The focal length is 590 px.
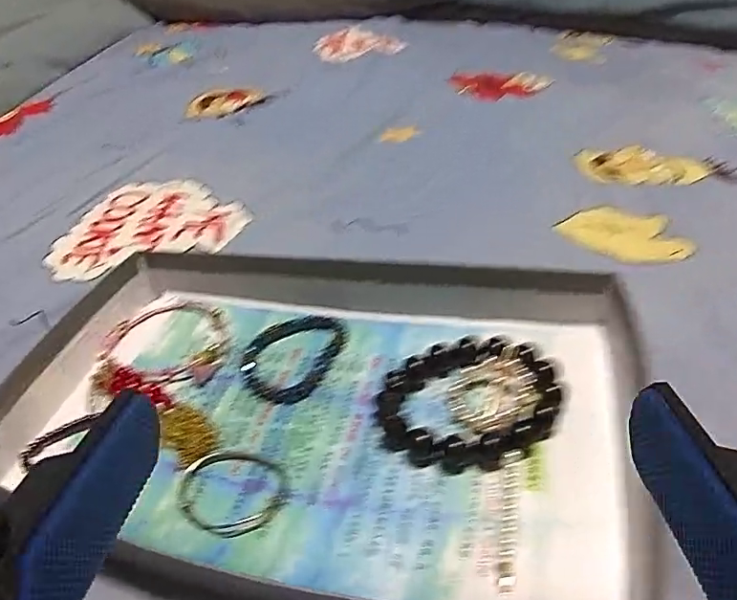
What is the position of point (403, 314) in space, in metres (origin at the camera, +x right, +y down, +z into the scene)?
(0.020, 0.008, 0.335)

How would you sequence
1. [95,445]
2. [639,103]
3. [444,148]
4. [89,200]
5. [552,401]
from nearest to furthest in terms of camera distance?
1. [95,445]
2. [552,401]
3. [89,200]
4. [444,148]
5. [639,103]

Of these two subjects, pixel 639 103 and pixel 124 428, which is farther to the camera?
pixel 639 103

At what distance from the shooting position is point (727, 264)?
34.8 cm

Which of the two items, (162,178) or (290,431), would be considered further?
(162,178)

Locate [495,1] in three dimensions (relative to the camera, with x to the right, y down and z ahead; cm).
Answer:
(24.1, -56.2, 99.5)

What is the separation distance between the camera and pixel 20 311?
1.172ft

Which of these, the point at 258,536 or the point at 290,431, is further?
the point at 290,431

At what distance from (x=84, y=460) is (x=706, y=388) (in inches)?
11.00

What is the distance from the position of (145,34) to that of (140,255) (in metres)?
0.879

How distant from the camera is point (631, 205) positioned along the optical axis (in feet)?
1.406

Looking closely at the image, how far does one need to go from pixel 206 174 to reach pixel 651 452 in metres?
0.491

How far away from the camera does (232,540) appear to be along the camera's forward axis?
225 mm

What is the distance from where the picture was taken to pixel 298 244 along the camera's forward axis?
0.411 meters

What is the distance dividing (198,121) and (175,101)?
3.76 inches

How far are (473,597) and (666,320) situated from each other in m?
0.201

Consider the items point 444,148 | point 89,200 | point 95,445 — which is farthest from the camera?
point 444,148

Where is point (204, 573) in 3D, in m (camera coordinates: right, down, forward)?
(-0.057, 0.096, 0.183)

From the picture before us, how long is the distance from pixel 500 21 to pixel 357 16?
0.283 meters

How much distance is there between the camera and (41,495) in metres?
0.076

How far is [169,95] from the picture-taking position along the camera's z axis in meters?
0.731

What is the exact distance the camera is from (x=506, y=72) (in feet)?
2.479

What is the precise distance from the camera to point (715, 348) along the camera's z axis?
0.284 meters
